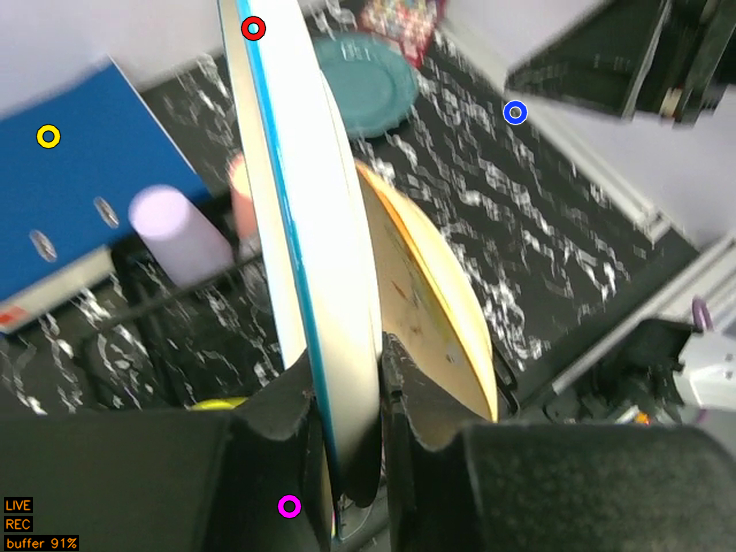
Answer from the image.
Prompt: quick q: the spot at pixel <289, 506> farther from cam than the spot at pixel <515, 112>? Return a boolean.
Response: false

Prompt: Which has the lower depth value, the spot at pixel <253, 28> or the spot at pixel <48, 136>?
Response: the spot at pixel <253, 28>

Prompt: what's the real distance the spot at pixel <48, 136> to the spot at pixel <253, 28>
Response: 68.5 cm

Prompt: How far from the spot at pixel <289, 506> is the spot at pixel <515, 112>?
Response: 79.0 cm

